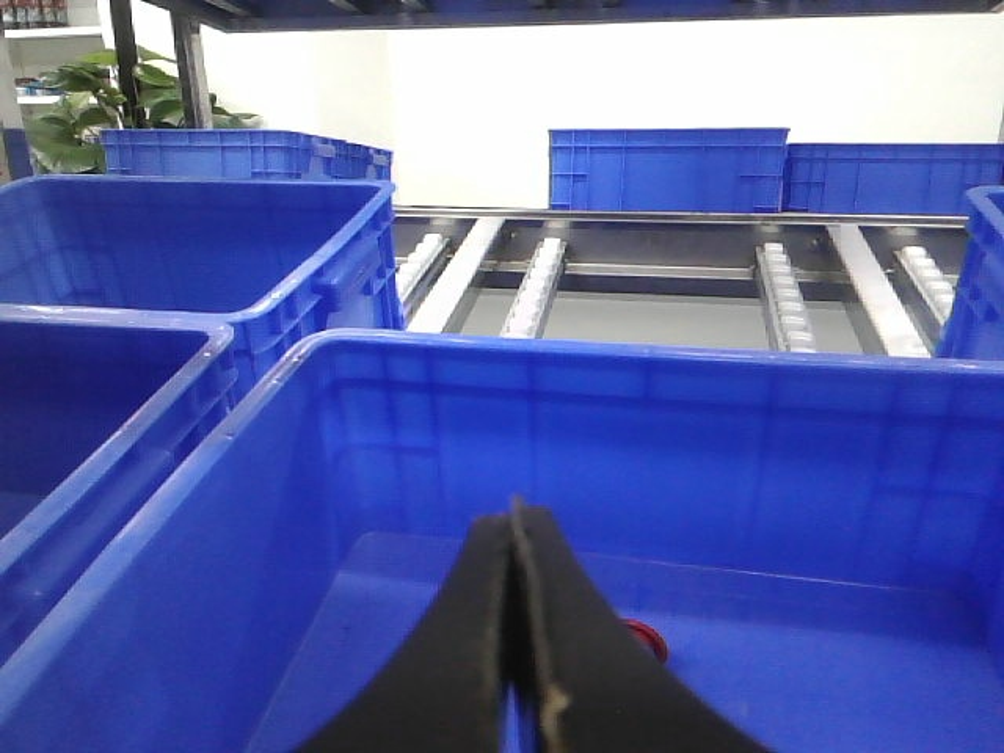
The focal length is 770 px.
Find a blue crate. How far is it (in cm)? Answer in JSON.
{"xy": [698, 168], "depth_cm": 142.4}
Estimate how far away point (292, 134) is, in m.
1.573
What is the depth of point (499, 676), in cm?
7.7
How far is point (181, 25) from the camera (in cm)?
199.9
